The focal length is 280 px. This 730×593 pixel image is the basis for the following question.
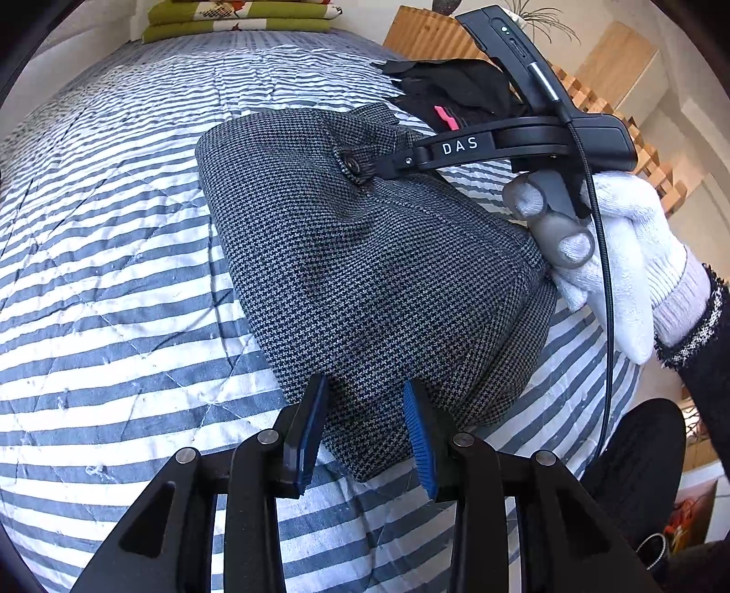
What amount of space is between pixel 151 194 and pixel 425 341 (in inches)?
9.04

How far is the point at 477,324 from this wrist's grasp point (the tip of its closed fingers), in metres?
0.06

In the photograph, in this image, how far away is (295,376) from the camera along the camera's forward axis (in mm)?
119

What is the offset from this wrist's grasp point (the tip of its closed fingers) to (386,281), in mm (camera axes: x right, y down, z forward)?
(10, -47, 2)

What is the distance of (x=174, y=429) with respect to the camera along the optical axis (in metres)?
0.11

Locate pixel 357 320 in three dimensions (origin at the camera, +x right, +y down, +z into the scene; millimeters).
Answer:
(-4, 6, 124)

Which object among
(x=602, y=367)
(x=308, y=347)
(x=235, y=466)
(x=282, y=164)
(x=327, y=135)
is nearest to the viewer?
(x=235, y=466)

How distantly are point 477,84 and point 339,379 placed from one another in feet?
1.92

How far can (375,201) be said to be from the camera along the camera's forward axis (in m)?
0.17

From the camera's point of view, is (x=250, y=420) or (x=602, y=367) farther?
(x=602, y=367)

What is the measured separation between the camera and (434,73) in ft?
1.29

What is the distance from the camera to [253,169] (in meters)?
0.14

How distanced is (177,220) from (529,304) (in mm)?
253

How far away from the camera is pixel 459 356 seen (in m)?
0.13

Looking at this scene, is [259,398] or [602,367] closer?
[259,398]

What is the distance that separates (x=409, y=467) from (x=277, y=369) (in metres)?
0.09

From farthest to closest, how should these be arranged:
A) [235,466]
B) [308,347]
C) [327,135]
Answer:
[327,135] > [308,347] > [235,466]

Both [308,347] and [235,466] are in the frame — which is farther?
[308,347]

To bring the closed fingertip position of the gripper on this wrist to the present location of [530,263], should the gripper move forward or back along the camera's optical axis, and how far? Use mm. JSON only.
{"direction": "forward", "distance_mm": 26}

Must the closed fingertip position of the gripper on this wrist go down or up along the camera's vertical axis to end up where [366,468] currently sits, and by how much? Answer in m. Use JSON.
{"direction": "down", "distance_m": 0.040}

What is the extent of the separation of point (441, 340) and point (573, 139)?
112 mm

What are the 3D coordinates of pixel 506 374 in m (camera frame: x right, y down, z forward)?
(0.081, 0.039, 0.144)

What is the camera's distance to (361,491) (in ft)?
0.41

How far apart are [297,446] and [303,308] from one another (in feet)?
0.21

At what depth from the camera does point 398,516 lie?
12.1cm

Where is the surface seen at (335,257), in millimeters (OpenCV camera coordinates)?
(-15, -24, 135)

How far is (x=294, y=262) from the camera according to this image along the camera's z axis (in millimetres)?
126
